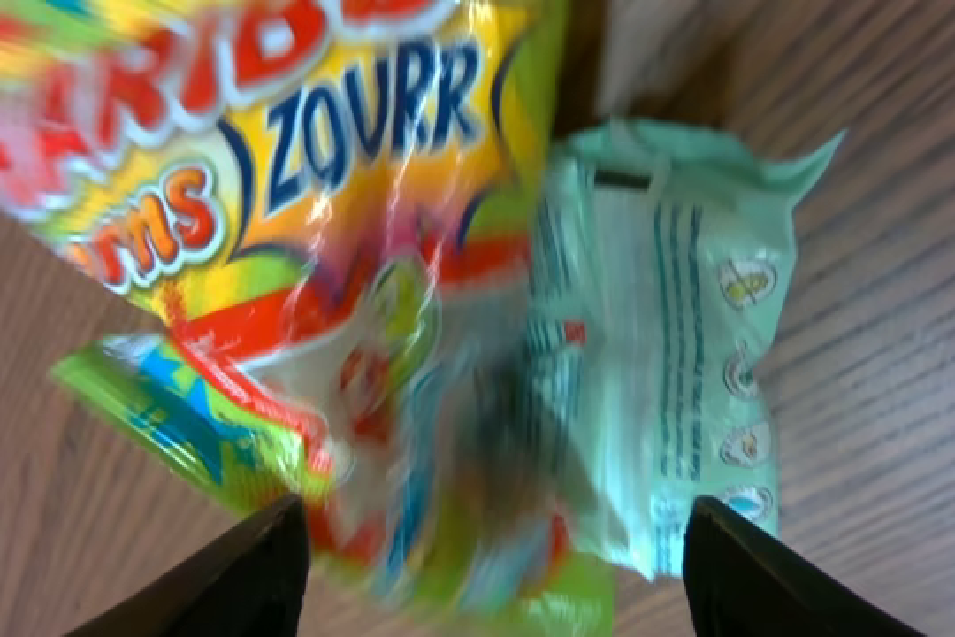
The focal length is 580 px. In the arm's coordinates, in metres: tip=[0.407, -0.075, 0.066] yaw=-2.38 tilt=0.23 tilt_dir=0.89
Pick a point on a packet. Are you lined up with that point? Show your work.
Packet: at (665, 248)
Where the gripper would land: (533, 397)
Gap right in the image ≈ 0.024 m
Gap up in the image ≈ 0.037 m
Image right, in the arm's axes = (cos(yaw), sin(yaw)) = (cos(-2.38), sin(-2.38)) = (-0.724, -0.690)
Image up, in the arm's axes = (-sin(yaw), cos(yaw)) = (0.690, -0.724)
Move = gap right × image right + gap up × image up = 0.024 × (-0.724, -0.690) + 0.037 × (0.690, -0.724) = (0.008, -0.043) m
New position = tip + move = (0.407, -0.075) + (0.008, -0.043) = (0.415, -0.118) m
Distance to move = √(0.008² + (-0.043)²) = 0.044 m
Lined up (within 0.02 m)? 0.044 ≥ 0.02, so no
